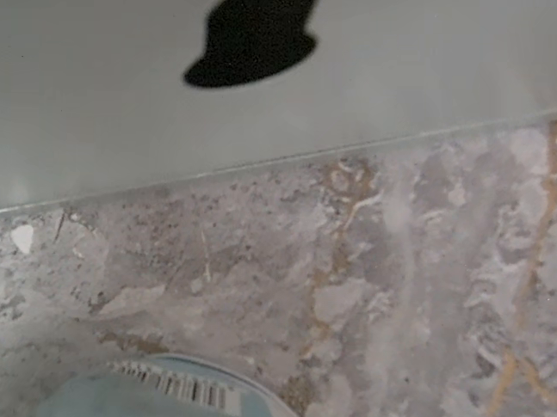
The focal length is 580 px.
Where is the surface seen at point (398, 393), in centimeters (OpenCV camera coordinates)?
(2.2, 3.5, 12.5)

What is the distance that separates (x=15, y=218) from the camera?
11.7cm

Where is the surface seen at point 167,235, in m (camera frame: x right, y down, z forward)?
(-0.025, 0.005, 0.122)

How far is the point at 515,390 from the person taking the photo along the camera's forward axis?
129 mm

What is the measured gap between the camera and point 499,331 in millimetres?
130

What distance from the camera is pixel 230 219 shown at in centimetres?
12.5

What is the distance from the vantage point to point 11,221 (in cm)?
11.8

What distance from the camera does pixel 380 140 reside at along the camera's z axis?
0.12m

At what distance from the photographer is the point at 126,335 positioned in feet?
0.39

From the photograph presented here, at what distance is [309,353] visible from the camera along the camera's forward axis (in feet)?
0.40

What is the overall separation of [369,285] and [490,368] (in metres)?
0.03

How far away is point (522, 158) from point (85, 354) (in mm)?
99
